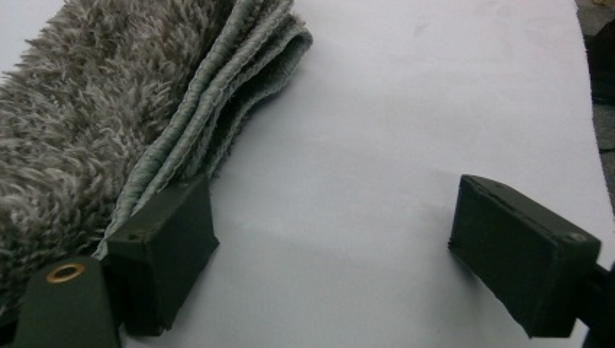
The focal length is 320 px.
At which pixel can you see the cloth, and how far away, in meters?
(93, 123), 0.100 meters

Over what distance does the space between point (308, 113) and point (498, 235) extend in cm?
8.1

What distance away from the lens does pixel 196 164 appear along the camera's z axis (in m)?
0.09

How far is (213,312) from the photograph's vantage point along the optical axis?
94 mm

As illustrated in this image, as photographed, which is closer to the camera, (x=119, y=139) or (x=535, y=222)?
(x=535, y=222)

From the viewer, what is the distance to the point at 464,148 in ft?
0.39

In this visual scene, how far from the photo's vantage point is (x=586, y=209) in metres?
0.11

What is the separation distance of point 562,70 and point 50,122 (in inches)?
7.79

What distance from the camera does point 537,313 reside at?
0.198 feet

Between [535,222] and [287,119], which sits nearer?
[535,222]

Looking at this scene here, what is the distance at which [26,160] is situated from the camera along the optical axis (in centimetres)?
9.0

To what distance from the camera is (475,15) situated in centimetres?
15.6

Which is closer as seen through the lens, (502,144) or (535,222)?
(535,222)

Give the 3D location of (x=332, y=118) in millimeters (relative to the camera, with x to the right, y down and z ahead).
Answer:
(10, -22, 127)

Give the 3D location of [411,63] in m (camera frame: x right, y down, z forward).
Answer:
(0.047, -0.050, 0.141)

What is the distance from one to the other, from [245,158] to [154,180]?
0.121 feet

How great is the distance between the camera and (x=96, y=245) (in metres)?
0.08

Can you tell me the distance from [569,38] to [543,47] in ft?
0.05
